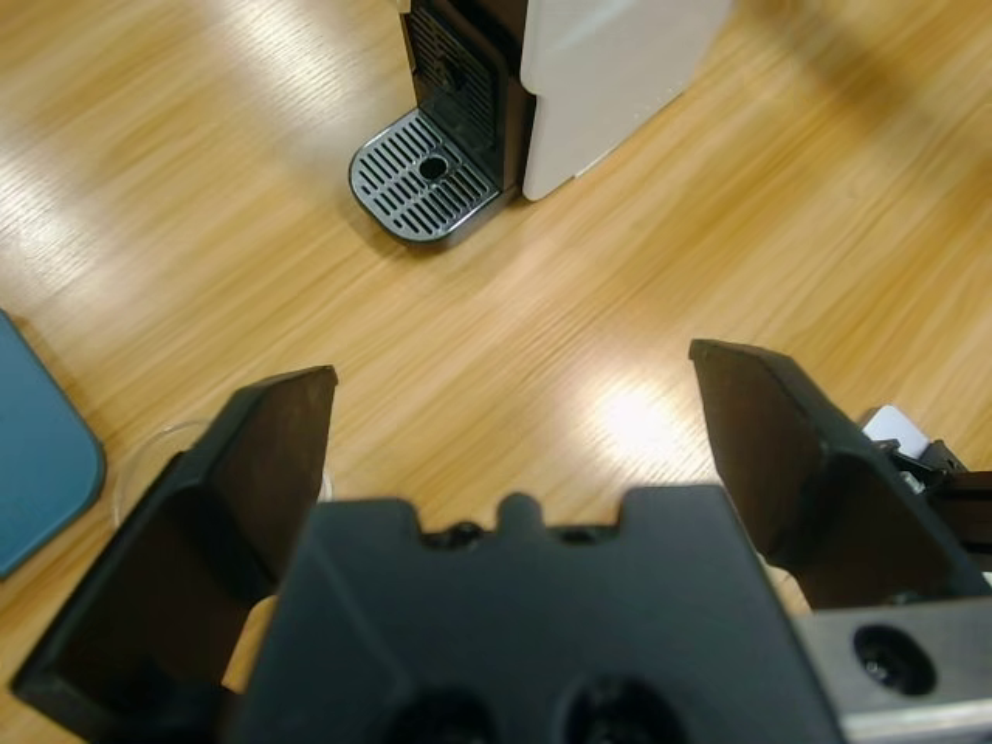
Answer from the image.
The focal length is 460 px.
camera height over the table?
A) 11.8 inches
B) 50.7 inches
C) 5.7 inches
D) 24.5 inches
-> A
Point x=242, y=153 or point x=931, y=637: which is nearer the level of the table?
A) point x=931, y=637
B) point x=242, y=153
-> B
